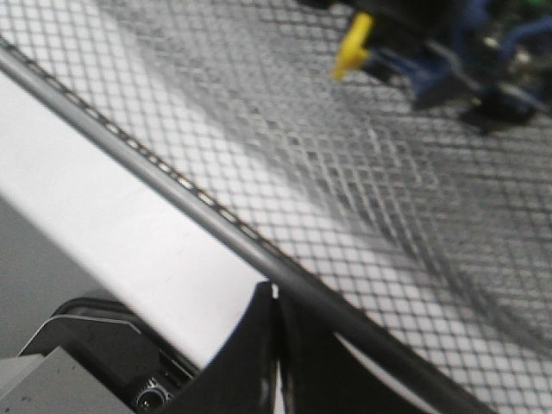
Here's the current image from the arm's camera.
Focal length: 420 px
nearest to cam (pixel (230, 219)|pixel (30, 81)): Pixel (230, 219).
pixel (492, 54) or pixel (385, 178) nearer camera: Pixel (492, 54).
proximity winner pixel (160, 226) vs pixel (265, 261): Pixel (265, 261).
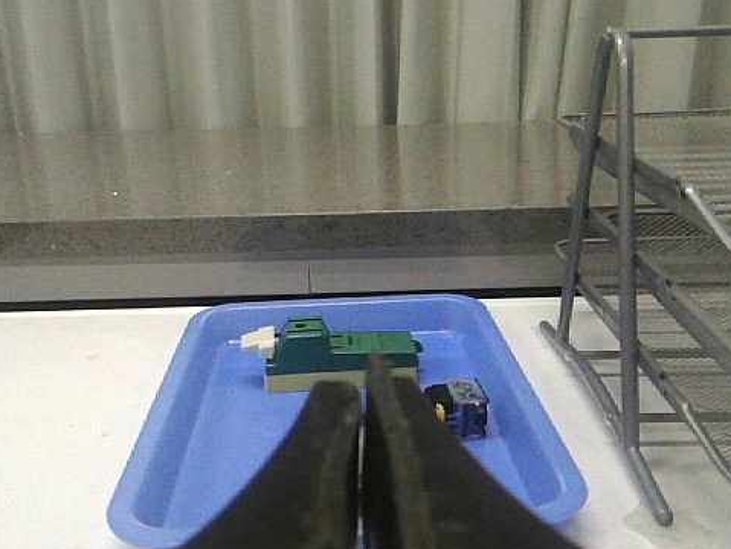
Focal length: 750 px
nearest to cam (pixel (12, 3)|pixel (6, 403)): Pixel (6, 403).
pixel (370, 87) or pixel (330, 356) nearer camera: Pixel (330, 356).
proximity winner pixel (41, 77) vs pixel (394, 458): Pixel (394, 458).
